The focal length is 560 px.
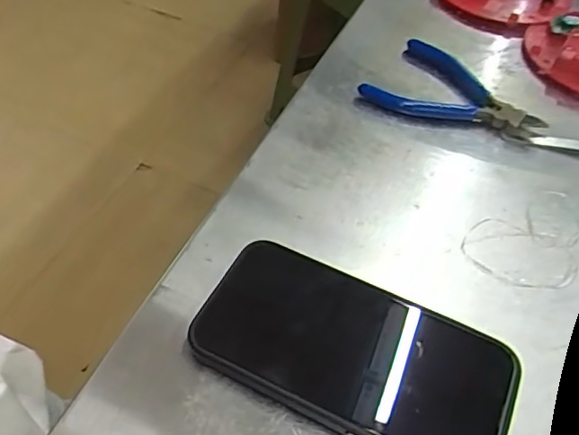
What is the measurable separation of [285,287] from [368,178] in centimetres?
9.9

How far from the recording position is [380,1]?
49.1 cm

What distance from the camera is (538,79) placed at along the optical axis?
1.442ft

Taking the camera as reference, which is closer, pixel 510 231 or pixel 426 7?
pixel 510 231

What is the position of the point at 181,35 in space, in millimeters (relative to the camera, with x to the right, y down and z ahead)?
(-285, -479, 1487)

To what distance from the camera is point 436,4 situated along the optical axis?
50.3 centimetres

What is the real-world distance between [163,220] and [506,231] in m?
0.955

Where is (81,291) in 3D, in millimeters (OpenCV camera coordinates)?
(-407, 145, 1106)

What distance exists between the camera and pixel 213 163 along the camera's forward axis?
3.942 feet

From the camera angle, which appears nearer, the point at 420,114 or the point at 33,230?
the point at 420,114

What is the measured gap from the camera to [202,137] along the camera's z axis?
124.2cm

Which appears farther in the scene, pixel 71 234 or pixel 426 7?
pixel 71 234

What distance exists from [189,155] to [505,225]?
980 mm

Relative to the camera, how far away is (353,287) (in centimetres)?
29.3

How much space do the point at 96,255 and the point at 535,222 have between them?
953 millimetres

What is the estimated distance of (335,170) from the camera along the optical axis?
0.359 metres

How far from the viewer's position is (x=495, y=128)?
0.392 meters

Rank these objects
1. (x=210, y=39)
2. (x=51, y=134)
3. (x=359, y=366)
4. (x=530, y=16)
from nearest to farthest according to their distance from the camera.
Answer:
(x=359, y=366) < (x=530, y=16) < (x=51, y=134) < (x=210, y=39)

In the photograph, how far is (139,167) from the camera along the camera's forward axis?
4.188 feet

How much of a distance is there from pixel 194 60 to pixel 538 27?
3.677 feet

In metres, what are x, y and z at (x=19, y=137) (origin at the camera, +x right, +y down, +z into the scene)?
(-0.592, -0.176, 1.238)

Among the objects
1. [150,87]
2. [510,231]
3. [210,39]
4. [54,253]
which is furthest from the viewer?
[150,87]

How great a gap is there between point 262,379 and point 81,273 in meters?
0.943
